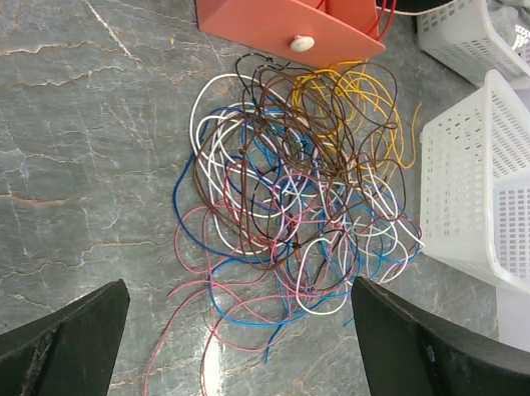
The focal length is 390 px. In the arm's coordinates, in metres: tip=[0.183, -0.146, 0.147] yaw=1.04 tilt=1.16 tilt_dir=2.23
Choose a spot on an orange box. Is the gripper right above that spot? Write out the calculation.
Orange box: pixel (265, 25)
Spot straight below the gripper: (103, 293)
Offset right in the image ≈ 0.110 m
Offset up in the image ≈ 0.222 m
Image right, in the arm's axes = (cos(yaw), sin(yaw)) = (cos(1.04), sin(1.04)) = (0.506, 0.862)
Image up, in the arm's axes = (-sin(yaw), cos(yaw)) = (-0.862, 0.506)
Move = offset right · image right + offset up · image up = 0.110 · (0.506, 0.862) + 0.222 · (-0.862, 0.506) = (-0.136, 0.207) m
New position = tip + move = (0.183, -0.146) + (-0.136, 0.207) = (0.047, 0.061) m
Distance to move = √((-0.136)² + 0.207²) = 0.248 m
Lined up (within 0.02 m)? 0.248 ≥ 0.02, so no
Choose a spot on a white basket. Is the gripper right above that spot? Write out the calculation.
White basket: pixel (490, 160)
Spot straight below the gripper: (103, 293)
Offset right in the image ≈ 0.396 m
Offset up in the image ≈ 0.150 m
Image right, in the arm's axes = (cos(yaw), sin(yaw)) = (cos(1.04), sin(1.04)) = (0.506, 0.862)
Image up, in the arm's axes = (-sin(yaw), cos(yaw)) = (-0.862, 0.506)
Move = offset right · image right + offset up · image up = 0.396 · (0.506, 0.862) + 0.150 · (-0.862, 0.506) = (0.071, 0.417) m
New position = tip + move = (0.183, -0.146) + (0.071, 0.417) = (0.254, 0.271) m
Distance to move = √(0.071² + 0.417²) = 0.423 m
Lined up (within 0.02 m)? 0.423 ≥ 0.02, so no
